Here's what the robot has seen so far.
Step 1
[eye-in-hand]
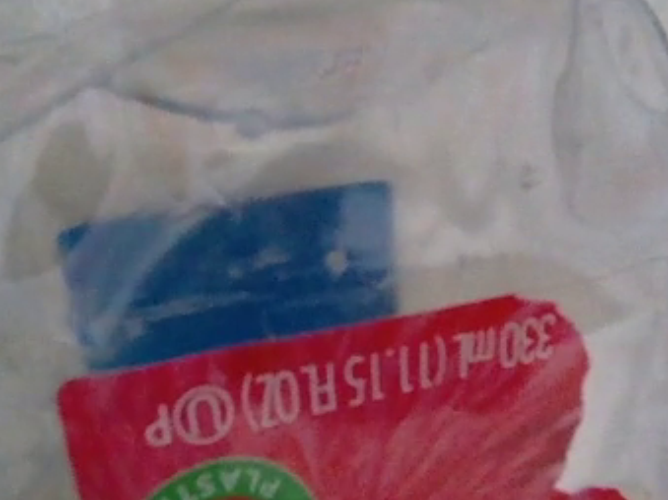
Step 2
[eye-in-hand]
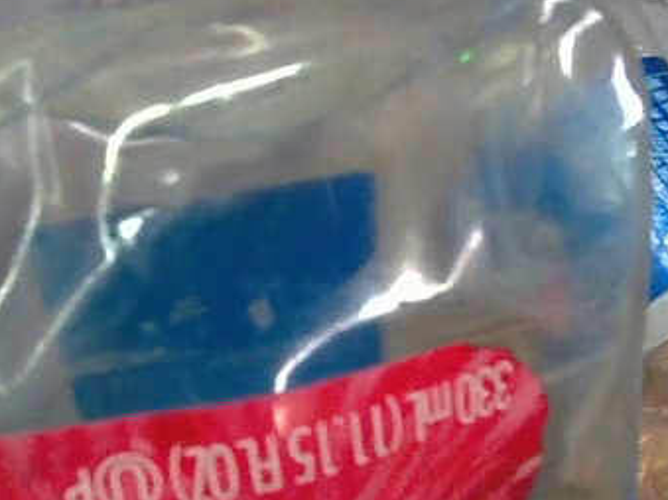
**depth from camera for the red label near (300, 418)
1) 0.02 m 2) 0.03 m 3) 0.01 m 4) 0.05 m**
4)

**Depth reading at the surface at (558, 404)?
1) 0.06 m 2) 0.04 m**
1)

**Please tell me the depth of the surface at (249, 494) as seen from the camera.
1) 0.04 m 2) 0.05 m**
2)

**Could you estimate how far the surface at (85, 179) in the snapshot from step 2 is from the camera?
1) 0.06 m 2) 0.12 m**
1)

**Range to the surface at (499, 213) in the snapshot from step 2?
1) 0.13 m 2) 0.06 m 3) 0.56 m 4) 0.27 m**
2)

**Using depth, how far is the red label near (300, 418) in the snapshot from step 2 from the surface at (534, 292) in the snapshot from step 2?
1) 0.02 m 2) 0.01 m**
1)

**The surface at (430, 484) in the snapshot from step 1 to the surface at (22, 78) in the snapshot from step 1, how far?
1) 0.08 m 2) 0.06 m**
2)

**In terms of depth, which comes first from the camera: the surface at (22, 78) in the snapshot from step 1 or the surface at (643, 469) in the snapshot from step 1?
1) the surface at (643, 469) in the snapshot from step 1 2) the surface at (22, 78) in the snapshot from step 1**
2)

